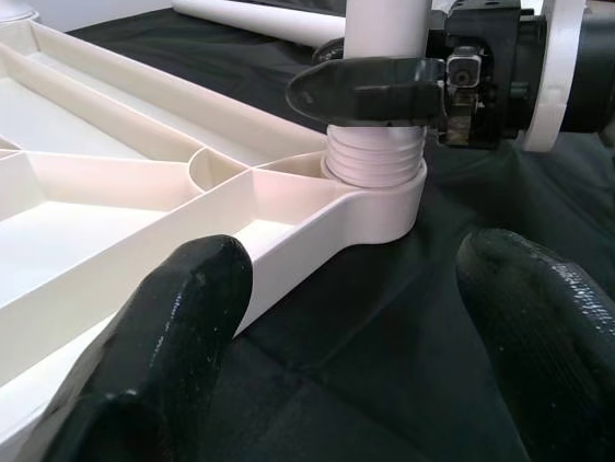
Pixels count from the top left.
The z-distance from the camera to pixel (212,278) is 0.080 m.
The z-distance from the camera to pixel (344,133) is 0.204 m.
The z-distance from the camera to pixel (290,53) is 0.472 m.
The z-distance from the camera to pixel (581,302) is 0.065 m.
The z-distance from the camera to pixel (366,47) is 0.181 m.
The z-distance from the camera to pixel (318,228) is 0.198 m.
